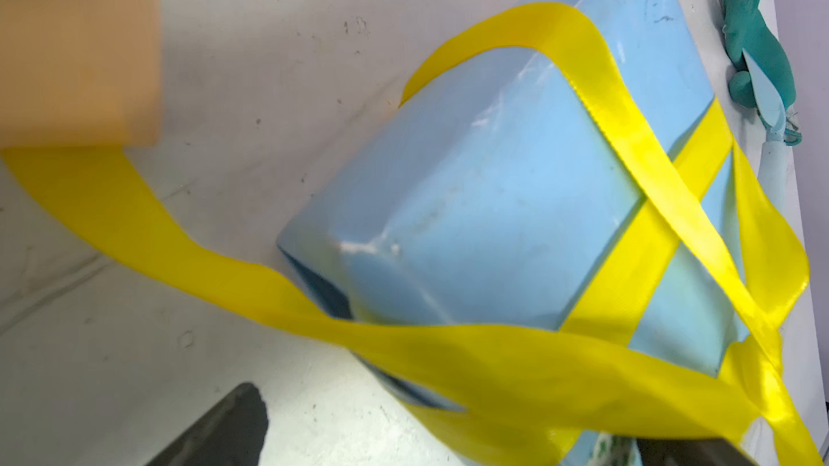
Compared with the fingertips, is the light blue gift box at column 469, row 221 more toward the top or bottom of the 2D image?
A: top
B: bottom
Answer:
A
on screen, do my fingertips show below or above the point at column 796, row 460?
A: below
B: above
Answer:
B
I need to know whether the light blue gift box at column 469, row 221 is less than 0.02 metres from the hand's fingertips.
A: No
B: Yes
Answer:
A
